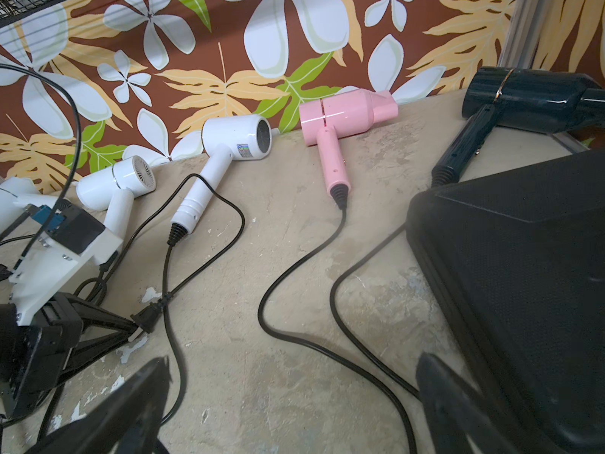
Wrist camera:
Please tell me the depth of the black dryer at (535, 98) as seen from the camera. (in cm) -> approx. 33 cm
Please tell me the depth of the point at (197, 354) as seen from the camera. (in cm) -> approx. 26 cm
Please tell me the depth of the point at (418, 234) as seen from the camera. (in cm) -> approx. 25 cm
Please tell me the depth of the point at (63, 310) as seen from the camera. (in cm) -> approx. 21 cm
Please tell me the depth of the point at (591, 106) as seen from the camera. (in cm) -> approx. 30 cm
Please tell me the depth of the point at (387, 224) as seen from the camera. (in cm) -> approx. 32 cm
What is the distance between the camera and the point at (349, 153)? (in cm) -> approx. 43 cm
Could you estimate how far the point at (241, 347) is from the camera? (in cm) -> approx. 26 cm
